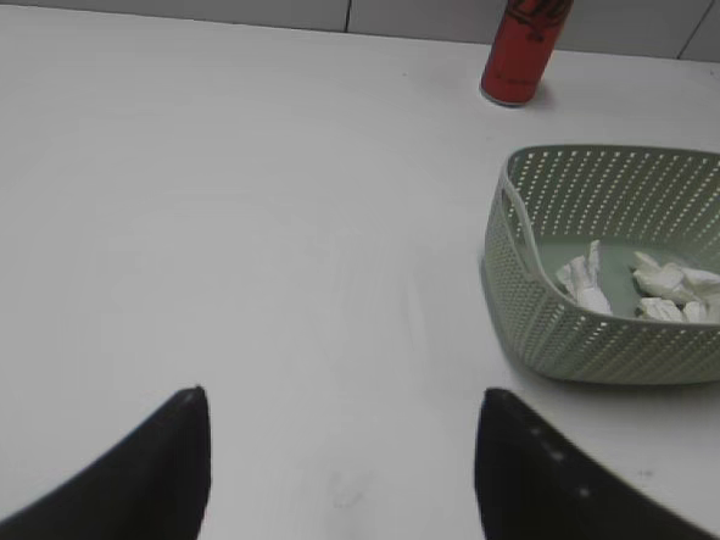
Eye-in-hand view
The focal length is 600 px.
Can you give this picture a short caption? Basket of crumpled white scraps on a white table
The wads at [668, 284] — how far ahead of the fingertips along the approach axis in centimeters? About 30 centimeters.
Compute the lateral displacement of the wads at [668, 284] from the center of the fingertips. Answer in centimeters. Right 23 centimeters.
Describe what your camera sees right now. I'm looking at a mostly bare white tabletop. A grey-green mesh-patterned basket holding some crumpled white pieces sits on the right, and the lower part of a red can-like object stands near the back. Two dark gripper fingers show at the bottom of the view.
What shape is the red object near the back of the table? It is cylindrical.
